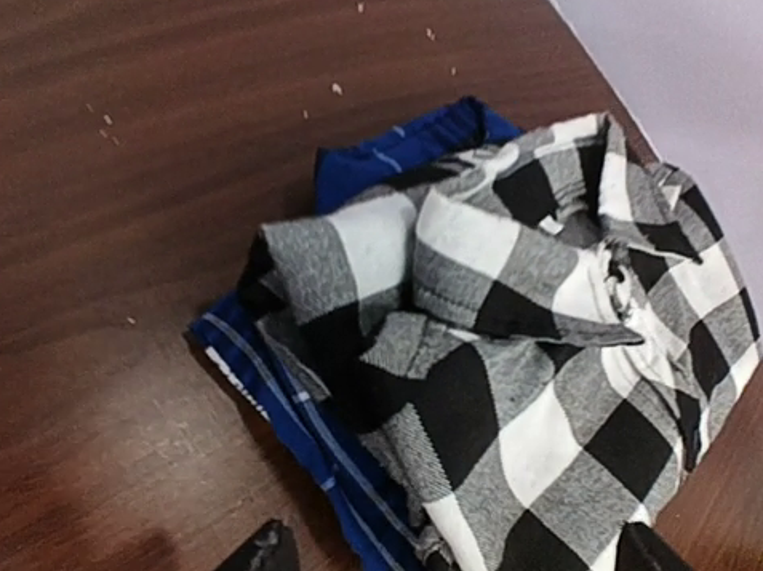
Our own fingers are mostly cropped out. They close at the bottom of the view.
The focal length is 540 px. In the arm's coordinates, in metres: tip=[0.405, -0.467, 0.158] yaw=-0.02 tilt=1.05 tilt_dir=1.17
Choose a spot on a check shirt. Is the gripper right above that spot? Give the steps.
Check shirt: at (543, 354)
Going straight down, the gripper lands at: (269, 539)
Error right in the image ≈ 0.077 m
Error up in the image ≈ 0.075 m
Image right, in the arm's axes = (cos(yaw), sin(yaw)) = (cos(-0.02), sin(-0.02)) = (1.000, -0.020)
Image up, in the arm's axes = (-sin(yaw), cos(yaw)) = (0.020, 1.000)
Move = error right × image right + error up × image up = 0.077 × (1.000, -0.020) + 0.075 × (0.020, 1.000) = (0.079, 0.073) m
New position = tip + move = (0.405, -0.467) + (0.079, 0.073) = (0.484, -0.394) m
Distance to move = √(0.079² + 0.073²) = 0.108 m
Lined up (within 0.02 m)? 0.108 ≥ 0.02, so no
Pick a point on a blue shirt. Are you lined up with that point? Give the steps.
Blue shirt: at (291, 381)
Going straight down, the gripper lands at: (269, 539)
Error right in the image ≈ -0.008 m (as if seen from straight overhead; perspective puts the point's pixel right of the landing spot)
Error up in the image ≈ 0.059 m
Image right, in the arm's axes = (cos(yaw), sin(yaw)) = (cos(-0.02), sin(-0.02)) = (1.000, -0.020)
Image up, in the arm's axes = (-sin(yaw), cos(yaw)) = (0.020, 1.000)
Move = error right × image right + error up × image up = -0.008 × (1.000, -0.020) + 0.059 × (0.020, 1.000) = (-0.007, 0.059) m
New position = tip + move = (0.405, -0.467) + (-0.007, 0.059) = (0.398, -0.408) m
Distance to move = √((-0.007)² + 0.059²) = 0.059 m
Lined up (within 0.02 m)? 0.059 ≥ 0.02, so no
